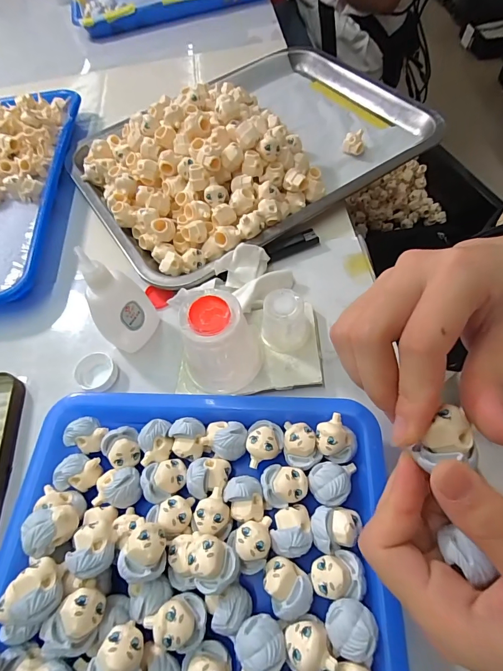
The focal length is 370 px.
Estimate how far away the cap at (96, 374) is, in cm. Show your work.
Edges: (73, 373), (118, 372)
True size: about 3.5 cm
Apparent size = sqrt((118 - 73)^2 + (373 - 372)^2) = 45 px
Depth = focal length * true size / apparent size = 370 * 3.5 / 45 = 28.8 cm
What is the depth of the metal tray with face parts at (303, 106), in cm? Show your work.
Edges: (140, 277), (436, 113)
True size: about 35.1 cm
Apparent size = sqrt((436 - 140)^2 + (277 - 113)^2) = 338 px
Depth = focal length * true size / apparent size = 370 * 35.1 / 338 = 38.4 cm
